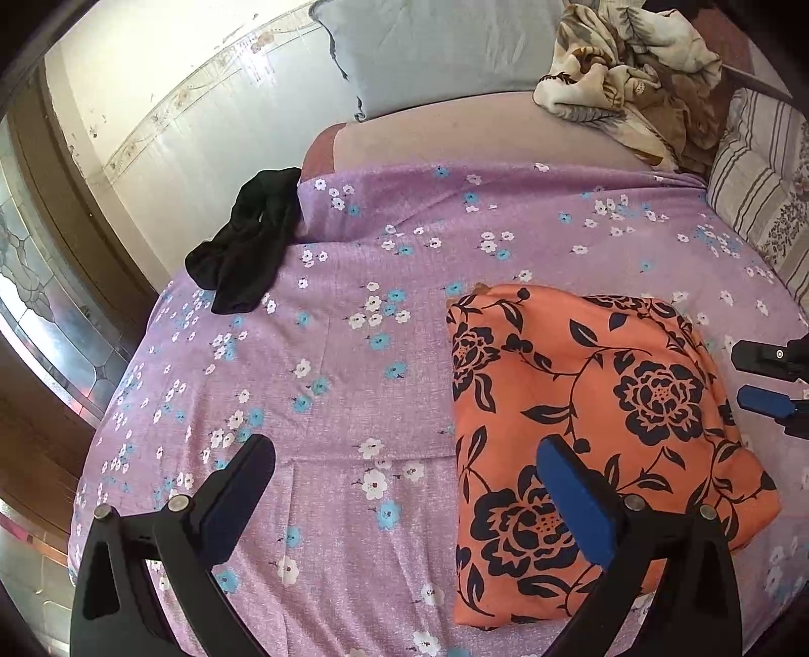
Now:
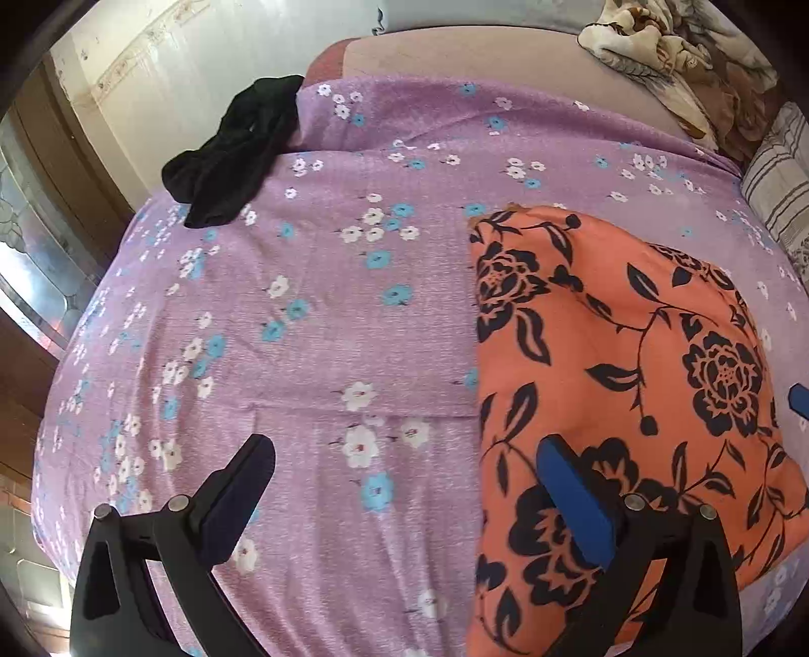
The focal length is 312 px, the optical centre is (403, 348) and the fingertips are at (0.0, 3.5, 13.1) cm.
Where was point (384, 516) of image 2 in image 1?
[394, 532]
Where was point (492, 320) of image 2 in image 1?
[460, 384]
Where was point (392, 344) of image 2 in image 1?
[394, 408]
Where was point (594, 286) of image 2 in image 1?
[540, 345]
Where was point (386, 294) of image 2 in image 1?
[387, 370]
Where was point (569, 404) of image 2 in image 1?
[509, 438]
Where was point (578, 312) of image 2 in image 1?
[521, 369]
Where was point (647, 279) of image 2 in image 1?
[587, 329]
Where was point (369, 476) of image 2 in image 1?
[382, 504]
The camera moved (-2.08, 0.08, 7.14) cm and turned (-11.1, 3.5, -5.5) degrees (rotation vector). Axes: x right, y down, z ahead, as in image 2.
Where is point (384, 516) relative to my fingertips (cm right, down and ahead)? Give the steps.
Same point in image 1: (394, 532)
Lens distortion: too large to triangulate
Depth by eye: about 15.7 cm
Right of the camera: about -1.1 cm
Down from the camera: about 9.4 cm
From the fingertips = (right, down, depth) - fingertips = (-1.1, 9.4, 15.7) - (0.0, 3.5, 13.1) = (-1.1, 5.9, 2.6) cm
Between the fingers? no
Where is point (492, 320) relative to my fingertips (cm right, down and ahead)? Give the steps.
Same point in image 1: (460, 384)
Lens distortion: small
Without the rotation = (460, 384) rotated by (11.1, -3.5, 5.5) degrees = (439, 328)
Parallax in x = 439 - 492 = -53 px
Pixels from centre = 439 - 403 = 36 px
Depth = (focal length * move right - pixels from centre * move ahead) / parallax = (312 * (-2.08) - 36 * 7.14) / (-53) = (-648.96 - 257.04) / (-53) = -906 / (-53) = 17.1 cm
Right of the camera = (x - centre x) * depth / focal length = (492 - 403) * 17.1 / 312 = 4.9 cm
Down from the camera = (y - centre y) * depth / focal length = (320 - 348) * 17.1 / 312 = -1.5 cm
From the fingertips = (right, down, depth) - fingertips = (4.9, -1.5, 17.1) - (0.0, 3.5, 13.1) = (4.9, -5.0, 4.0) cm
Between the fingers? no
